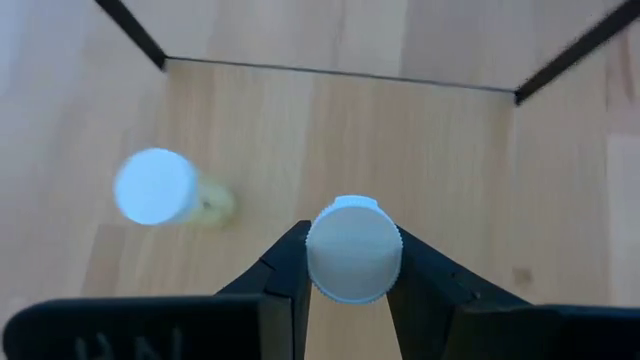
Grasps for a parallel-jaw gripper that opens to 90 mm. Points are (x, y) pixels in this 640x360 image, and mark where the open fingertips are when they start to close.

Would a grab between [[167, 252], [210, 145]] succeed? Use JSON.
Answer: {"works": true}

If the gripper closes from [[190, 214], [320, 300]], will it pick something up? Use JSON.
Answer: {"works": false, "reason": "finger_hits_object"}

